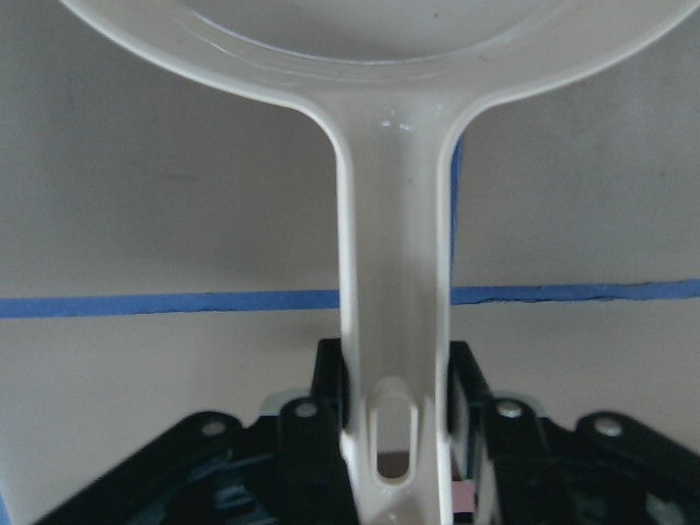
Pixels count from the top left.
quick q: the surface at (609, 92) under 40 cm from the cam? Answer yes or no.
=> Yes.
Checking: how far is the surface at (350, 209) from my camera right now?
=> 14.1 cm.
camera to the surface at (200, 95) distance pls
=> 20.2 cm.
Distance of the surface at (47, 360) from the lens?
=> 22.9 cm.
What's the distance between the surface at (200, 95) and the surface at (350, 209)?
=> 10.0 cm.
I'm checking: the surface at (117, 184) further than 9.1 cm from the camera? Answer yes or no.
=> Yes.
